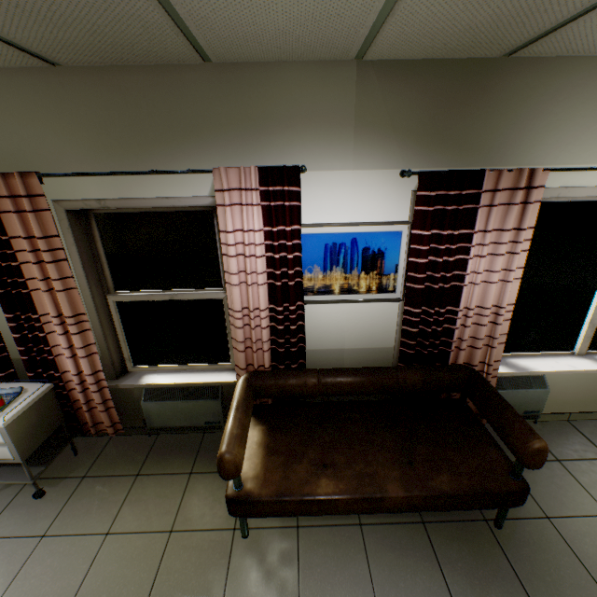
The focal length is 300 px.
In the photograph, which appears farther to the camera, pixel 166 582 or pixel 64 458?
pixel 64 458

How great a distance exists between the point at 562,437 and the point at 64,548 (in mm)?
4617

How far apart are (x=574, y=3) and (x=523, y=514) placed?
3331 millimetres

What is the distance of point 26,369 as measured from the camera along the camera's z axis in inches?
107

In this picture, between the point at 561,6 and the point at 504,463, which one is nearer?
the point at 561,6

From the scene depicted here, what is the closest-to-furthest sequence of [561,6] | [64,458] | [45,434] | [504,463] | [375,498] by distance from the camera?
[561,6], [375,498], [504,463], [45,434], [64,458]

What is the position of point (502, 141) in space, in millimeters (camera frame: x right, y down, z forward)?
(1540, -1188, 2256)

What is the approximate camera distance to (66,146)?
2211mm

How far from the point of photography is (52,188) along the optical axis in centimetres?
232

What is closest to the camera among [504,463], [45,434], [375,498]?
[375,498]

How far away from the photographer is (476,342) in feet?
8.96

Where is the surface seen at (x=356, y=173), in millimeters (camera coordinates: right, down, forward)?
(453, -974, 2318)

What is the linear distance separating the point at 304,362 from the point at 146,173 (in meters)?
2.00

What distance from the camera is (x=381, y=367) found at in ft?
8.80

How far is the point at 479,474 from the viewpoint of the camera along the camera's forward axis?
2.16m

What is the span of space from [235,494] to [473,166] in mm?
2993

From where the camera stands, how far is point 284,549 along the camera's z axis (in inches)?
87.6

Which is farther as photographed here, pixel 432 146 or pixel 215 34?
pixel 432 146

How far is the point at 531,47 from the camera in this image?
1875 mm

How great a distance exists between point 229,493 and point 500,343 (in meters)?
2.65

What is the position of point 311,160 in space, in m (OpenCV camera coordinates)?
(0.10, -1.05, 2.28)

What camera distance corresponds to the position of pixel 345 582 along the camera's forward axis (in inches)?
80.3

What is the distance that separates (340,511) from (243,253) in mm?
2004
